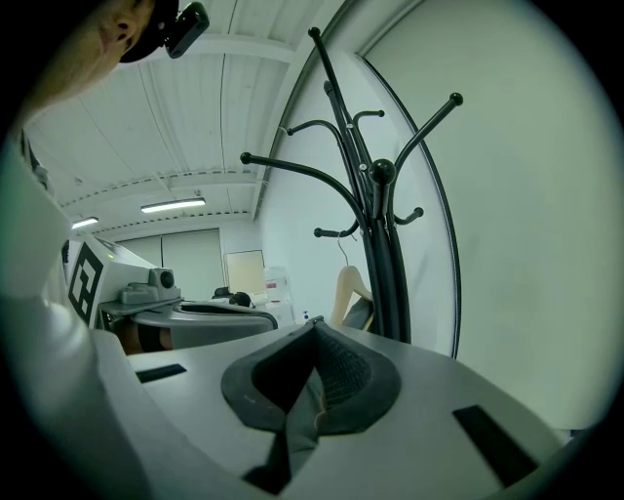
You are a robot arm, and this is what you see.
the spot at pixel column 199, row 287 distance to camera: 3.14 metres
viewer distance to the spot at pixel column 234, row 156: 1.76 metres
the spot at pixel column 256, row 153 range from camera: 1.82 metres
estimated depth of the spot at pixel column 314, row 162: 0.92 metres
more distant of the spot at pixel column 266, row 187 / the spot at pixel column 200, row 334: The spot at pixel column 266, row 187
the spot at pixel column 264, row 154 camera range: 1.64 metres
